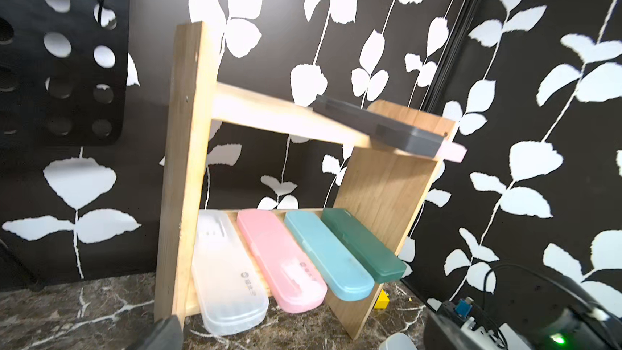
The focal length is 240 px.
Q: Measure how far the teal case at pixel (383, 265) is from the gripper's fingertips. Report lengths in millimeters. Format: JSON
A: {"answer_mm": 360}
